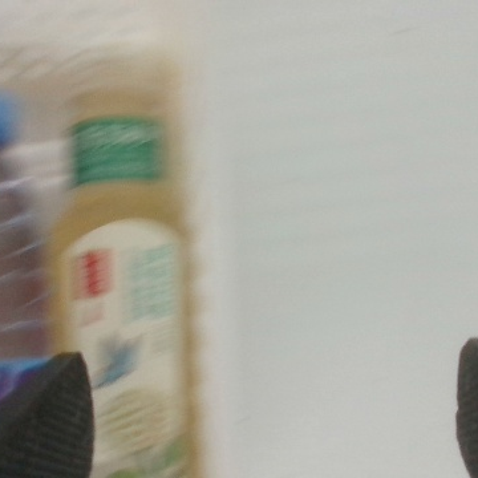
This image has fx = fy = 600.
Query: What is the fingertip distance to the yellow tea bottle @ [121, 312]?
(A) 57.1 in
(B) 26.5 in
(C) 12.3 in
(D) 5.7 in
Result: (D) 5.7 in
